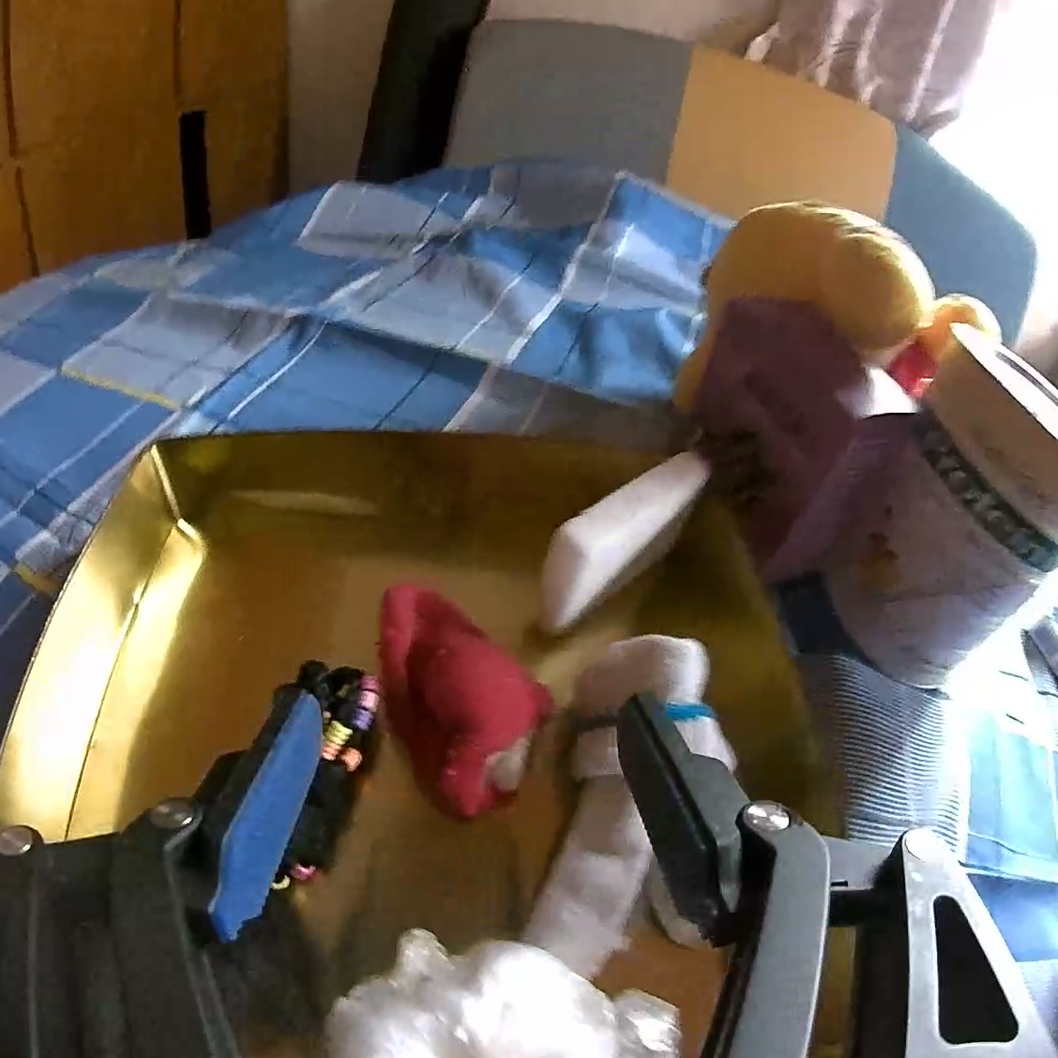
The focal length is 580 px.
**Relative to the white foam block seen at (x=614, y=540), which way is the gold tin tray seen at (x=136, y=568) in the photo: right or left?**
left

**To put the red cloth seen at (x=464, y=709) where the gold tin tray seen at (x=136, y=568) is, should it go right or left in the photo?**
left

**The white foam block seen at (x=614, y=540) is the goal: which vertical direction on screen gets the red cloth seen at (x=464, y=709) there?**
up

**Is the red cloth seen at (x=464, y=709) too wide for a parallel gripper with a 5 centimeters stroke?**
yes

